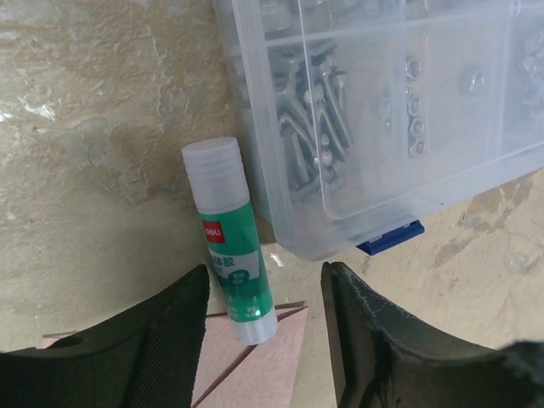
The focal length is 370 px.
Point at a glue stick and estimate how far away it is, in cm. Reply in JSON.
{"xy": [212, 156], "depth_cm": 12.0}
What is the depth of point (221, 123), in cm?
13.7
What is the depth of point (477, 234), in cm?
23.0
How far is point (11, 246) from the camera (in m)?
0.117
